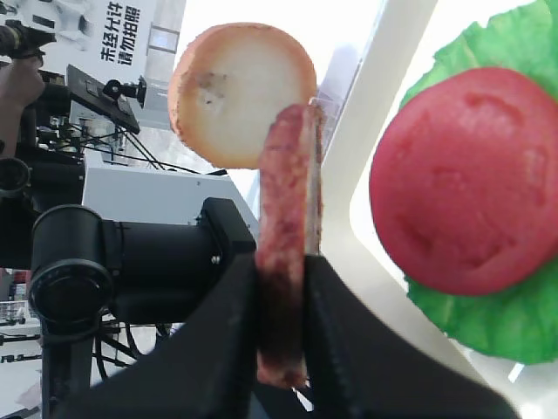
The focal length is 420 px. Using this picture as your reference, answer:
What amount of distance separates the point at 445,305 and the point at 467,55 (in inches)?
3.81

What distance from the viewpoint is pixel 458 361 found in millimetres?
183

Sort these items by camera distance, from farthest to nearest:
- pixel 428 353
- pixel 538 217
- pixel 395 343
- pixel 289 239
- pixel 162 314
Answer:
pixel 162 314 > pixel 428 353 > pixel 538 217 > pixel 289 239 > pixel 395 343

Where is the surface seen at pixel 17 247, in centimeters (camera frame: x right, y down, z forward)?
(-54.3, 10.6, 88.1)

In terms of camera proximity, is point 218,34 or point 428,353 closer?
point 428,353

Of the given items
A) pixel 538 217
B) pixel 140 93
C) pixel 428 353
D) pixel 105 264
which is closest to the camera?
pixel 538 217

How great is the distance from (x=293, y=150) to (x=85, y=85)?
3.833 feet

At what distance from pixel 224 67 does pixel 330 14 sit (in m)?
0.094

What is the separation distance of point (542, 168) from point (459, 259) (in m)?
0.042

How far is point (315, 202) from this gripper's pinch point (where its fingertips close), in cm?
2.6

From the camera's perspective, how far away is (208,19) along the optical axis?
0.524 meters

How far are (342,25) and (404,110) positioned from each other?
0.129 meters

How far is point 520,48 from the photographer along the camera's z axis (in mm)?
149

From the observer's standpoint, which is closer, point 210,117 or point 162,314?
point 210,117

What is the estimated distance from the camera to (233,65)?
253mm

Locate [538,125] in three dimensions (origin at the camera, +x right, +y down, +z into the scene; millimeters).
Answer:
(80, -22, 133)

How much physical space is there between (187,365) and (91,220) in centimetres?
37.3

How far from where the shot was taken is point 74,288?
0.344 m

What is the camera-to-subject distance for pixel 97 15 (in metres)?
2.599

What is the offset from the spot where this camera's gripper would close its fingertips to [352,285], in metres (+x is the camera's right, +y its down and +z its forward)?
(0.037, 0.021, 0.098)

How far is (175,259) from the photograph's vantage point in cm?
39.9

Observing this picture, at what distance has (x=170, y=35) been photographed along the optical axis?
2895mm

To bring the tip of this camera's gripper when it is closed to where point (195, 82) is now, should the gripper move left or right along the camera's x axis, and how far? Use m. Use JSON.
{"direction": "left", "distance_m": 0.050}

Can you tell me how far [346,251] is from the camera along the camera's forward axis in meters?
0.242

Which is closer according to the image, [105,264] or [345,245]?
[345,245]

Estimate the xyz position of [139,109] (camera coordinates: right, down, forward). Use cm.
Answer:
(-40.5, -24.6, 121.6)

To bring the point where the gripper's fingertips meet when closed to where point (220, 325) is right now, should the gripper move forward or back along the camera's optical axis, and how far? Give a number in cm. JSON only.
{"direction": "back", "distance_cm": 4.1}
